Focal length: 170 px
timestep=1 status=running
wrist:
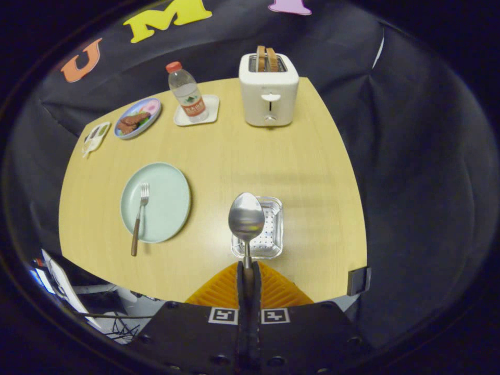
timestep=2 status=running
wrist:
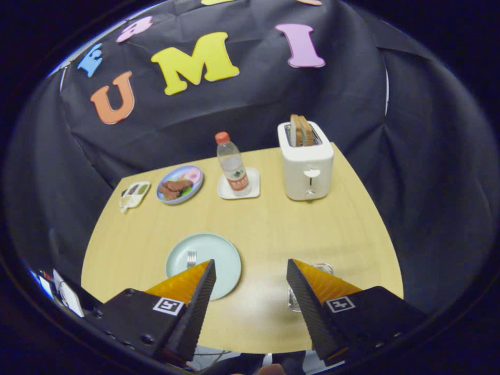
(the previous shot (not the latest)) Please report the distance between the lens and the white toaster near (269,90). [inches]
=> 10.8 inches
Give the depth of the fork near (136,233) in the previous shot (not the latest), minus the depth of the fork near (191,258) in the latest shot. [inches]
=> -3.1 inches
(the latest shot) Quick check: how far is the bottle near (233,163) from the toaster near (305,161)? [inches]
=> 6.9 inches
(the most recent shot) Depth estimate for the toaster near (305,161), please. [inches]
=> 13.8 inches
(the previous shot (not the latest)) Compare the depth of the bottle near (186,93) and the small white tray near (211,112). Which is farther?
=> the small white tray
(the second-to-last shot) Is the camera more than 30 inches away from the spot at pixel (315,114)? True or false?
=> false
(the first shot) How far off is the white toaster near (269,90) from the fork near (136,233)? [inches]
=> 17.5 inches
